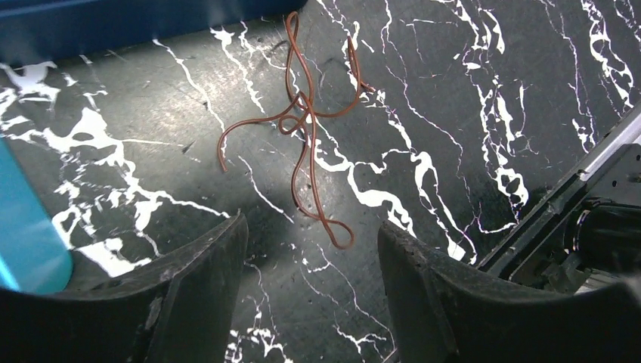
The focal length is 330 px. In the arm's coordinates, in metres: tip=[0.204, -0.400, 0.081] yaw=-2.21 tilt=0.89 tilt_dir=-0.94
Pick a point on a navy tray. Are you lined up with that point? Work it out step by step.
Navy tray: at (52, 29)
Going straight down, the gripper lands at: (277, 208)
Gap right in the image ≈ -0.104 m
Gap up in the image ≈ 0.083 m
Image right, in the arm's axes = (cos(yaw), sin(yaw)) = (cos(-2.21), sin(-2.21)) = (-0.597, -0.803)
Image up, in the arm's axes = (-sin(yaw), cos(yaw)) = (0.803, -0.597)
Move = gap right × image right + gap up × image up = -0.104 × (-0.597, -0.803) + 0.083 × (0.803, -0.597) = (0.129, 0.034) m
Goal = tip + move = (0.204, -0.400) + (0.129, 0.034) = (0.333, -0.366) m
Distance to move = √(0.129² + 0.034²) = 0.133 m
Lined up (within 0.02 m)? 0.133 ≥ 0.02, so no
